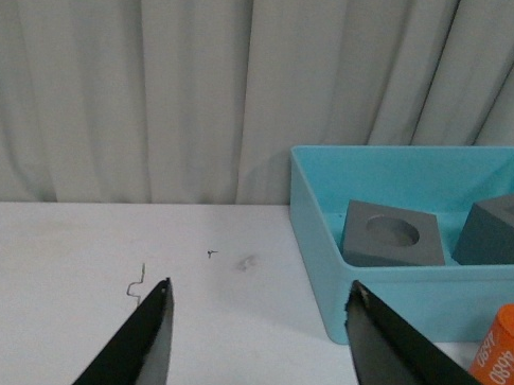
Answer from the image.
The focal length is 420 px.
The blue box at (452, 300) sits 13.3 inches from the gripper's fingertips.
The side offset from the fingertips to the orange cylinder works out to 8.6 inches right.
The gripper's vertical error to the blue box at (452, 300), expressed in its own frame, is 7.6 inches down.
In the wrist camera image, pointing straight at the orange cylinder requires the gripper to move down.
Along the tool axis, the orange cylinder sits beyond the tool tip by 5.3 inches.
